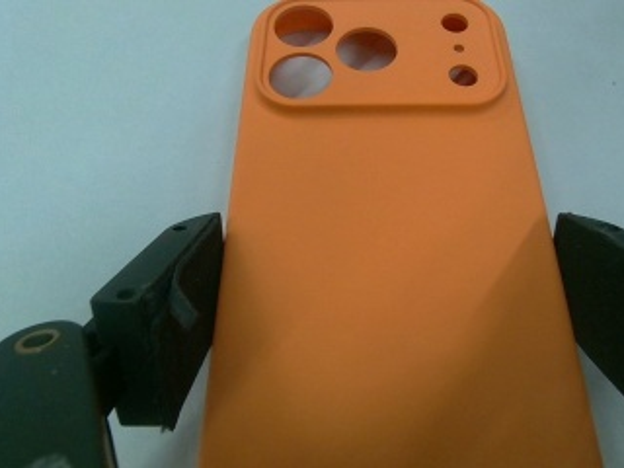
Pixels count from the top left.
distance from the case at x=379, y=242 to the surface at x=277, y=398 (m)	0.035
